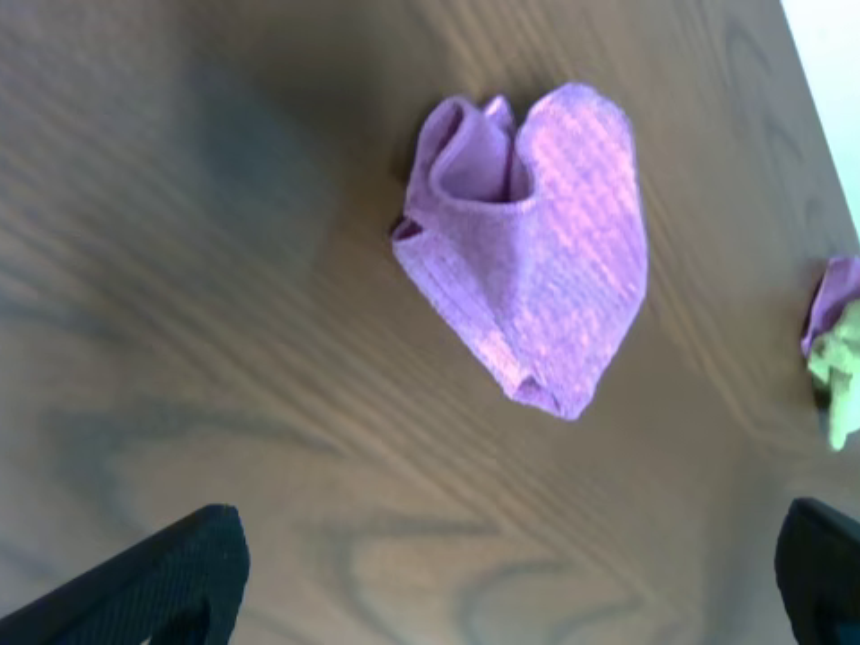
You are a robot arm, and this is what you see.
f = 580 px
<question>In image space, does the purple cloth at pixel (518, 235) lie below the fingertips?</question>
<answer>no</answer>
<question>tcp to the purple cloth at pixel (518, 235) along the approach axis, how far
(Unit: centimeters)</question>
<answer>around 14.4 cm</answer>
